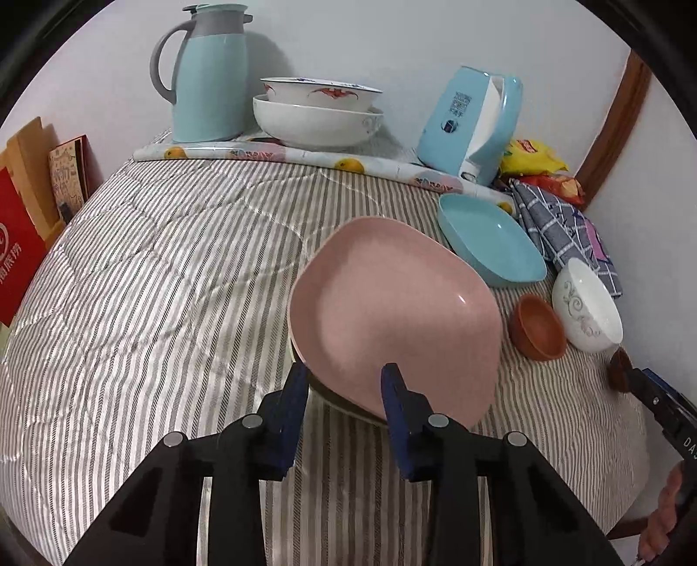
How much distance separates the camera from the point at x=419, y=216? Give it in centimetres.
About 29cm
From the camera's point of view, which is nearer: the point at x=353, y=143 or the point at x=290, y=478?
The point at x=290, y=478
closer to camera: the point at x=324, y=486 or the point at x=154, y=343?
The point at x=324, y=486
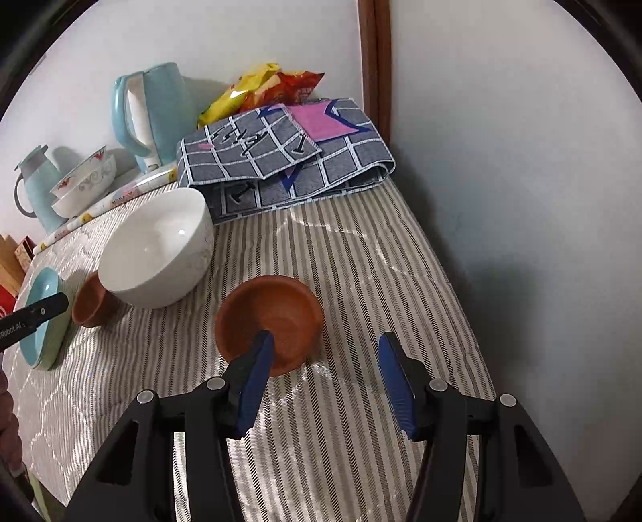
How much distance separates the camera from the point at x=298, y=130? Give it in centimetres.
About 27cm
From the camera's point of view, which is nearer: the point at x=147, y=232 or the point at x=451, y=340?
The point at x=451, y=340
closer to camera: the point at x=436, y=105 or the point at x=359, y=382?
The point at x=359, y=382
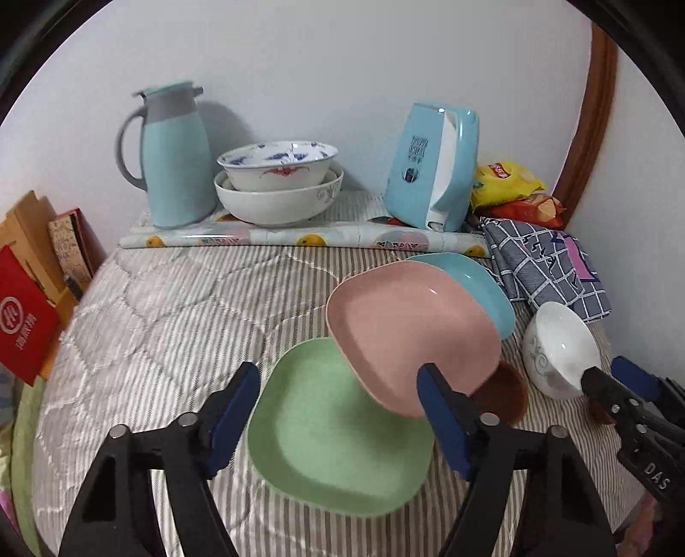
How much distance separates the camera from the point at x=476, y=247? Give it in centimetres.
About 35cm
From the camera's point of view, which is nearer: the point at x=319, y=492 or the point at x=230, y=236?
The point at x=319, y=492
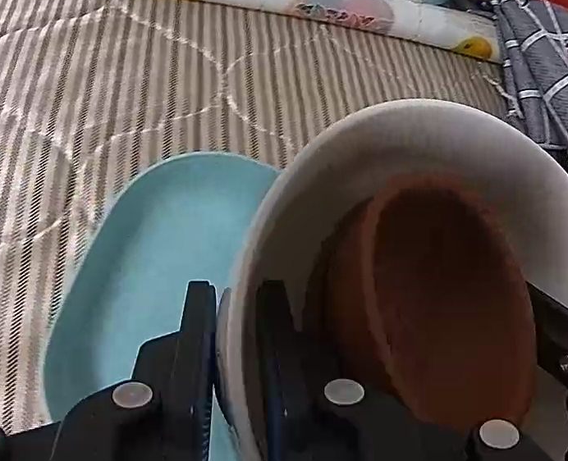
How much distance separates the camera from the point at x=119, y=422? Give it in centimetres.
About 7cm
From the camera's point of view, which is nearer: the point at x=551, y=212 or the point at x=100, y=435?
The point at x=100, y=435
